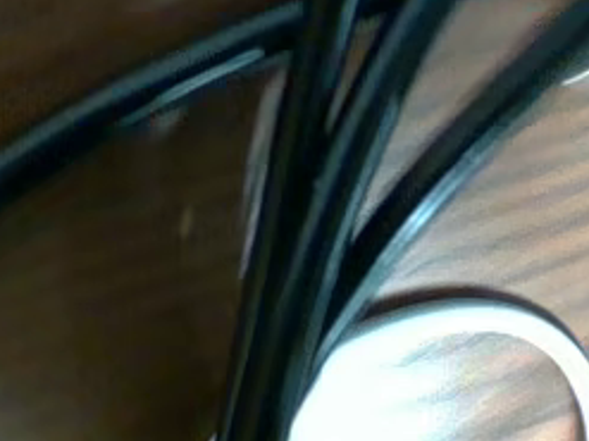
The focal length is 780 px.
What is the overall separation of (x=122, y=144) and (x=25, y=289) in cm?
1.7

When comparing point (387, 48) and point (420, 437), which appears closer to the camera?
point (387, 48)

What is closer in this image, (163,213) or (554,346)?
(163,213)

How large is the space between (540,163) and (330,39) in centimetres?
2.9

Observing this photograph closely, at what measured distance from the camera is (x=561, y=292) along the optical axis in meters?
0.094

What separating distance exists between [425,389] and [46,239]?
0.163 feet

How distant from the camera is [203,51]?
6.7cm

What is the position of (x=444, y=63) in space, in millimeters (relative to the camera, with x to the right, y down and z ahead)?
(14, -14, 75)

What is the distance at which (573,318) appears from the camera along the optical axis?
97 mm

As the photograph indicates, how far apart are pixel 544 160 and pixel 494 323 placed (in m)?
0.020

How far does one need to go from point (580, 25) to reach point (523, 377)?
44 millimetres

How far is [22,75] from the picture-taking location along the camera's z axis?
0.207ft

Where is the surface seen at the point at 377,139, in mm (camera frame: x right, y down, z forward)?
(8, -7, 74)

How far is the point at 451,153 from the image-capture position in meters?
0.079

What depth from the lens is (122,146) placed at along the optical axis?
0.225 feet

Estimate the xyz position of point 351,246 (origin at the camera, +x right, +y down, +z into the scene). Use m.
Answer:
(0.006, 0.003, 0.080)

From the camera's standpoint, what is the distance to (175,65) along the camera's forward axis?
0.067 m

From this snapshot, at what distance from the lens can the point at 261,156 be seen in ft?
0.241

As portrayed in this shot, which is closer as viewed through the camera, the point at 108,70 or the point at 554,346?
the point at 108,70

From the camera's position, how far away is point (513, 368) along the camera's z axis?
0.321 ft
